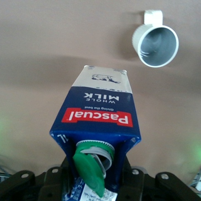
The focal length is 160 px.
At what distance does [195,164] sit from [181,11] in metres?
0.58

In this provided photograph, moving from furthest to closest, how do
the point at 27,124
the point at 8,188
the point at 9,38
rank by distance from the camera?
the point at 27,124, the point at 9,38, the point at 8,188

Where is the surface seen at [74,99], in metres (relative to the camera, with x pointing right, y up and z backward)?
(-0.025, 0.001, -0.153)

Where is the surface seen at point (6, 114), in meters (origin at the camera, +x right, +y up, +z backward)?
(-0.303, -0.047, -0.531)

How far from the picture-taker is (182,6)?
0.37m

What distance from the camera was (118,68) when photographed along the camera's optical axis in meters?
0.45

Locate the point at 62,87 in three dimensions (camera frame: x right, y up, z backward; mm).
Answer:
(-112, 37, -480)

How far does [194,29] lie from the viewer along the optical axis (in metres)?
0.39

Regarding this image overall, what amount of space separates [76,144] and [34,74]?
0.39 metres

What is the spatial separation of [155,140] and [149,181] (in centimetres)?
50.7

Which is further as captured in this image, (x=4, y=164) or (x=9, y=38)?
(x=4, y=164)

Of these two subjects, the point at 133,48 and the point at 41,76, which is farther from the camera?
the point at 41,76

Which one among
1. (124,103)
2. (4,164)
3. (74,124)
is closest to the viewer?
(74,124)

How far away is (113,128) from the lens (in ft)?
0.40

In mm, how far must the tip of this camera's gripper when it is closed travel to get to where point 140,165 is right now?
550

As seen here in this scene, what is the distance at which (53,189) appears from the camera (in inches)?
3.52

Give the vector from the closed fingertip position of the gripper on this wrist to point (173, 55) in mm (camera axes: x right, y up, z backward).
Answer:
(156, 157, -168)

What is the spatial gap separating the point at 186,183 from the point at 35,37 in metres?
0.82

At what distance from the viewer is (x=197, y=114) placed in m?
0.52

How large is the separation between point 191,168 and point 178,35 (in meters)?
0.55

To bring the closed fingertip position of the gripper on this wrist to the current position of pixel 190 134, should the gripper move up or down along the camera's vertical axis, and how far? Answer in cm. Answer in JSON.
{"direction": "down", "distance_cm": 5.7}

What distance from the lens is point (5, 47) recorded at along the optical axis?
0.42 metres

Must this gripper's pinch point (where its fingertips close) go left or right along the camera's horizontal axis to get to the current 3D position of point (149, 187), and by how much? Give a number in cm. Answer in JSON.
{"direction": "right", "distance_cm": 3.5}

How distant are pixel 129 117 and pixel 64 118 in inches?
2.07

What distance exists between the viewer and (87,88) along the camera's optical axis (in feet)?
0.59

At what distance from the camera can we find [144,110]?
0.52 meters

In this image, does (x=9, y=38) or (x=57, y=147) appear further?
(x=57, y=147)
